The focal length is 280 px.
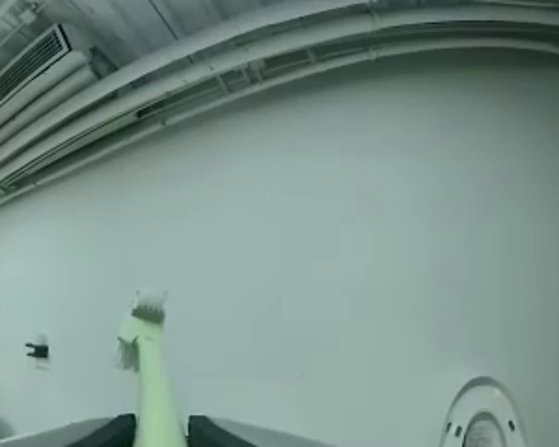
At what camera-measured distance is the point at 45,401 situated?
1.168 m

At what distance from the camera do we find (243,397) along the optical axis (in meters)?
1.107

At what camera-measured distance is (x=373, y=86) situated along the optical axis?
1.545m

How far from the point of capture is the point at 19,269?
5.186 feet

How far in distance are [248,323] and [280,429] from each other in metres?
0.490

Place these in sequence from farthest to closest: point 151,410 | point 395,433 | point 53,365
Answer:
point 53,365
point 395,433
point 151,410

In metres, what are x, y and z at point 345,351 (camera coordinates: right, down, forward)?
(0.296, 0.502, 1.137)

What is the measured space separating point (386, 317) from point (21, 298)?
2412 millimetres

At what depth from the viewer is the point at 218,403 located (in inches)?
43.54

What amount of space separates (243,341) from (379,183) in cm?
93.6

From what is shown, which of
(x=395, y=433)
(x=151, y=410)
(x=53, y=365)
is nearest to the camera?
(x=151, y=410)

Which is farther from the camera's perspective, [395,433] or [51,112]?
[51,112]

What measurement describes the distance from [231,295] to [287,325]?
0.290 meters

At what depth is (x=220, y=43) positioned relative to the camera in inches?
54.53

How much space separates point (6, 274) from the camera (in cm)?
159.1

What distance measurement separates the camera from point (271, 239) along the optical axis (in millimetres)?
1349

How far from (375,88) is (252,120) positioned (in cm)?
66.6

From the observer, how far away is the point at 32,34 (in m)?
1.121

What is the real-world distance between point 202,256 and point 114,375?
846 millimetres

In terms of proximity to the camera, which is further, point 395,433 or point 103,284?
point 103,284

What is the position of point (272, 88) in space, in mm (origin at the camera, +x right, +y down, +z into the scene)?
(-3, -769, 1648)

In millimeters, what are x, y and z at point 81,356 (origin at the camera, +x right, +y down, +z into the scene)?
(-1147, 790, 1260)

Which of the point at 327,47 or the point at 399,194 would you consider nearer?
the point at 399,194
